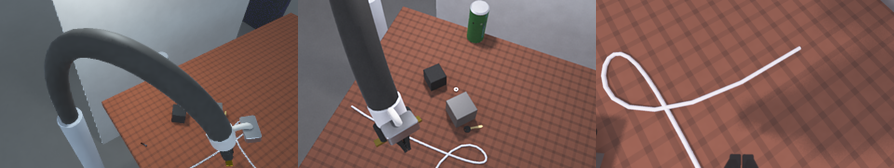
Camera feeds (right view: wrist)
Input: Taking depth into account, what's the distance between pixel [850, 2] and pixel [813, 56]? Reply in plain English.
Output: Going straight from pixel [850, 2] to pixel [813, 56] covers 10.4cm.
Input: Distance of pixel [833, 166] relative to pixel [776, 59]? Reply in plain English.
Output: The vector from pixel [776, 59] to pixel [833, 166] has a length of 13.1cm.
Input: Looking at this photo, what's the depth of pixel [765, 1]? Reply in plain English.
Output: The range from the camera to pixel [765, 1] is 25.3cm.
Input: Estimate how far pixel [680, 67] lies from pixel [673, 20] in the physical scene. Reply in plain English.
Output: Pixel [673, 20] and pixel [680, 67] are 6.7cm apart.
Input: Depth to pixel [850, 2], please. Reply in plain English.
Output: Looking through the camera, pixel [850, 2] is about 25.5cm away.
Input: Compute the depth difference, pixel [813, 56] minus pixel [833, 166]. Reply in plain English.
Output: With pixel [833, 166] set to zero depth, pixel [813, 56] sits at 3.9cm.
Input: Along the viewing direction, how far away is pixel [680, 67]? Reply in plain English.
Output: Pixel [680, 67] has a depth from the camera of 21.9cm.
